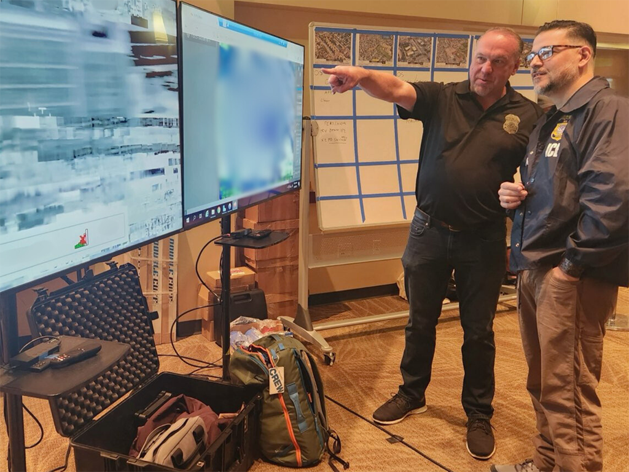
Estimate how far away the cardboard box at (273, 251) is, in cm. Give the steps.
Edge pixels: (243, 250), (298, 250)
Physical span ~ 34.0 cm
Apparent span = 298 - 243 = 55 px
Focal length ~ 510 px
Distance from the camera = focal length * physical span / apparent span = 510 * 34.0 / 55 = 315.3 cm
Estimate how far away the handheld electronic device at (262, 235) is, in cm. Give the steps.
Edge pixels: (249, 235), (271, 233)
Physical span ~ 8.9 cm
Apparent span = sqrt((271 - 249)**2 + (235 - 233)**2) = 22 px
Distance from the camera = focal length * physical span / apparent span = 510 * 8.9 / 22 = 206.3 cm
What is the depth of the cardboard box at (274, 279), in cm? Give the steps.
Edge pixels: (255, 280), (297, 280)
Physical span ~ 26.5 cm
Apparent span = 297 - 255 = 42 px
Distance from the camera = focal length * physical span / apparent span = 510 * 26.5 / 42 = 321.8 cm
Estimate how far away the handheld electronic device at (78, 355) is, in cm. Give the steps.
Edge pixels: (49, 366), (100, 342)
Physical span ~ 12.3 cm
Apparent span = sqrt((100 - 49)**2 + (366 - 342)**2) = 56 px
Distance from the camera = focal length * physical span / apparent span = 510 * 12.3 / 56 = 112.0 cm
